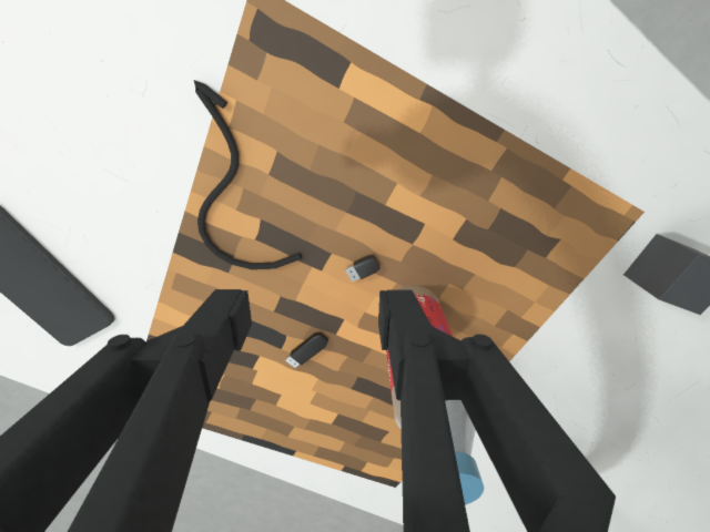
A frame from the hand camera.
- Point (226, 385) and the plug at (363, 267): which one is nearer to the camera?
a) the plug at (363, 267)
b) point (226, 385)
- a
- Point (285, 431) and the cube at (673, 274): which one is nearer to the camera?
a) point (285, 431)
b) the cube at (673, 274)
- b
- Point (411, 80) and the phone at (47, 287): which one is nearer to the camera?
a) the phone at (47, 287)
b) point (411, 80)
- b
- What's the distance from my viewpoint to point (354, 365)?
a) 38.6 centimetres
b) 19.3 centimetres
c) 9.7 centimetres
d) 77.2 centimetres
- a
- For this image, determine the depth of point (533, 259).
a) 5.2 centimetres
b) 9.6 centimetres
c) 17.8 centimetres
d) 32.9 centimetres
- d
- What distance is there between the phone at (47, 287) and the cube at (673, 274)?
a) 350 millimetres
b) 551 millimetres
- b
